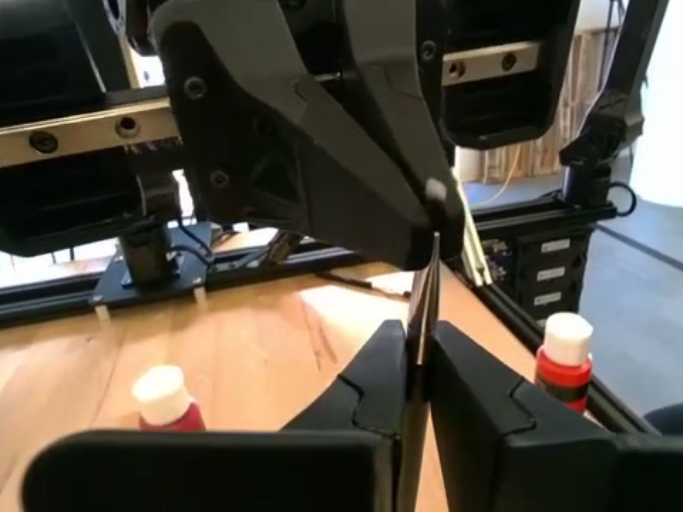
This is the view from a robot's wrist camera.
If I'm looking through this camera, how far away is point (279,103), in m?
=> 0.097m.
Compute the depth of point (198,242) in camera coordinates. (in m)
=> 0.613m.
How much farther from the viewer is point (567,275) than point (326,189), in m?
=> 0.563m.
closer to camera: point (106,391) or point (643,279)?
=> Point (106,391).
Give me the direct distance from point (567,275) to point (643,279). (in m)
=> 1.793m.
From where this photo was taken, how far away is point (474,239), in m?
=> 0.544m.
